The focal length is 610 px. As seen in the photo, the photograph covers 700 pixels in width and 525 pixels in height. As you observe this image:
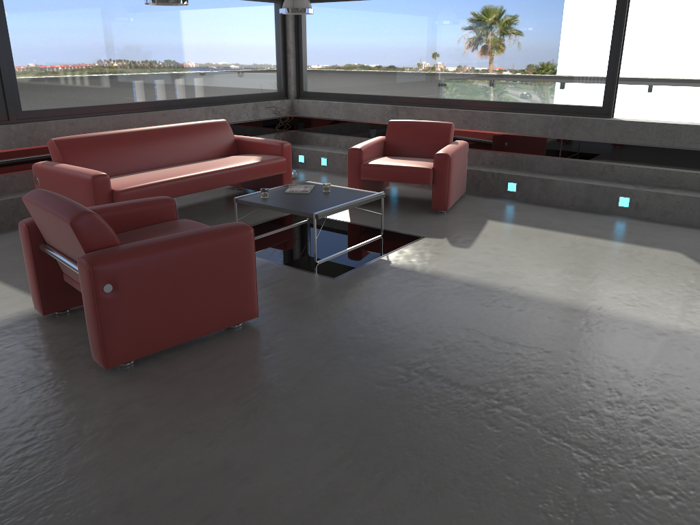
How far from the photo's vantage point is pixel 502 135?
7.55 meters

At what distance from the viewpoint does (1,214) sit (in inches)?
233

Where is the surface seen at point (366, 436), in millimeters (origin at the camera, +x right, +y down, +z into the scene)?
(78, 805, 2806)

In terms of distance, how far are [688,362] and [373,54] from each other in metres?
6.36

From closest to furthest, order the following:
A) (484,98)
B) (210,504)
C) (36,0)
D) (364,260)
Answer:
1. (210,504)
2. (364,260)
3. (36,0)
4. (484,98)

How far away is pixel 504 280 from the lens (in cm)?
471

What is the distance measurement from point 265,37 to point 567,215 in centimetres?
511

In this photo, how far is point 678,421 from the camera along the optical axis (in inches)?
115

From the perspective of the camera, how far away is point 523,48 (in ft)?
23.9

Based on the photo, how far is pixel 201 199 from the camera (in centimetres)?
722

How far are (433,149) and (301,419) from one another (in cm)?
487

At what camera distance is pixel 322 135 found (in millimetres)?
9227

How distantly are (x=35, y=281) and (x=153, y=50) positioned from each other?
4.50m

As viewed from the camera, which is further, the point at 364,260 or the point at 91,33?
the point at 91,33

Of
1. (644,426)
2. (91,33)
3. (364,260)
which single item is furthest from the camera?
(91,33)

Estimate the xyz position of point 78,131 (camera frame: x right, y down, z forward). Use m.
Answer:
(-3.01, -1.45, 6.73)

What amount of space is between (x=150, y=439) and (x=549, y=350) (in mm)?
2281

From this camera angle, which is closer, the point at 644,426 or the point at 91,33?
the point at 644,426

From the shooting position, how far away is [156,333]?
3.44 m

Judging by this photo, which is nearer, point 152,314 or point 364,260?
point 152,314

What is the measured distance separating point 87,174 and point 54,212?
7.06 feet

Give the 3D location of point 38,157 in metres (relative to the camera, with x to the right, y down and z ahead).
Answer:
(-3.30, -1.11, 6.43)

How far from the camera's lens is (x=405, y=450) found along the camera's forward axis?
2.71m
